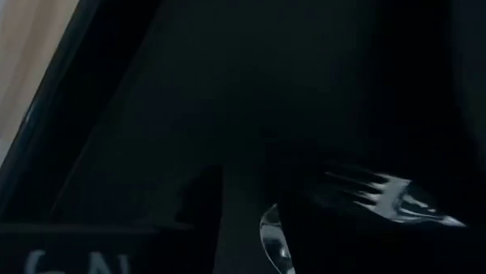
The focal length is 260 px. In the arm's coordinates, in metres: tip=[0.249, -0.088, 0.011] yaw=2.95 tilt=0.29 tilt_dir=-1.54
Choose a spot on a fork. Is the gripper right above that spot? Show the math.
Fork: at (387, 193)
Spot straight below the gripper: (251, 164)
Gap right in the image ≈ 0.059 m
Gap up in the image ≈ -0.009 m
Image right, in the arm's axes = (cos(yaw), sin(yaw)) = (cos(2.95), sin(2.95)) = (-0.982, 0.190)
Image up, in the arm's axes = (-sin(yaw), cos(yaw)) = (-0.190, -0.982)
Move = gap right × image right + gap up × image up = 0.059 × (-0.982, 0.190) + (-0.009) × (-0.190, -0.982) = (-0.056, 0.020) m
Goal = tip + move = (0.249, -0.088) + (-0.056, 0.020) = (0.193, -0.068) m
Length of the move = √((-0.056)² + 0.020²) = 0.059 m
Lined up (within 0.02 m)? 0.059 ≥ 0.02, so no
